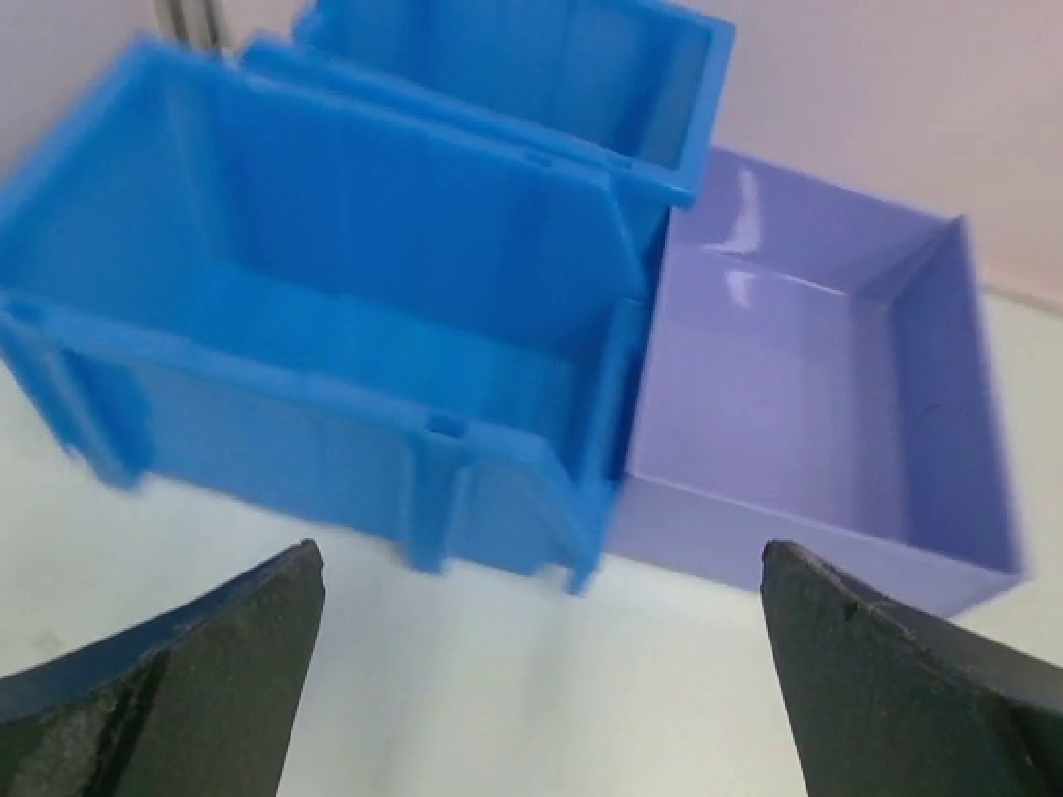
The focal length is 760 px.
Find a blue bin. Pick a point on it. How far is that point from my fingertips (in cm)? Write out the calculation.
Where the fingertips would meet: at (537, 563), depth ≈ 14.9 cm
Blue bin: at (292, 300), depth ≈ 38.7 cm
Forward = object depth - fingertip depth = 38.7 - 14.9 = 23.8 cm
Right of the fingertips ≈ -12.8 cm
Down from the fingertips ≈ -10.6 cm
Straight-line distance = √(forward² + right² + down²) = √(23.8² + (-12.8)² + (-10.6)²) = 29.0 cm
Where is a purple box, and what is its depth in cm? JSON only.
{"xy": [819, 413], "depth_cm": 41.6}
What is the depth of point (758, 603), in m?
0.353
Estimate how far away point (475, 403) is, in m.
0.377
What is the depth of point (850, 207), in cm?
42.2
